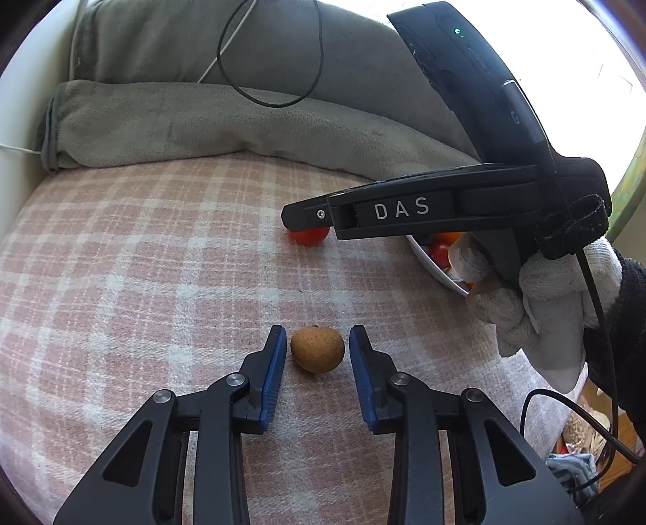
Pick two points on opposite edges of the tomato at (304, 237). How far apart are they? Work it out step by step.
Real span ≈ 2.6 cm
Edge pixels: (291, 238), (327, 236)
Span in the image = √((327 - 291)² + (238 - 236)²) = 36 px
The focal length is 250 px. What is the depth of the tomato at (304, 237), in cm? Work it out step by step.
Depth = focal length · real span / span in the image = 250 · 2.6 / 36 = 18.1 cm
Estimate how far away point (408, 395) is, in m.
0.068
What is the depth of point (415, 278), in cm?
20.3
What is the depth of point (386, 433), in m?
0.066
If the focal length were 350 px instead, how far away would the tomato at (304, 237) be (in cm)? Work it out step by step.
Depth = focal length · real span / span in the image = 350 · 2.6 / 36 = 25.3 cm
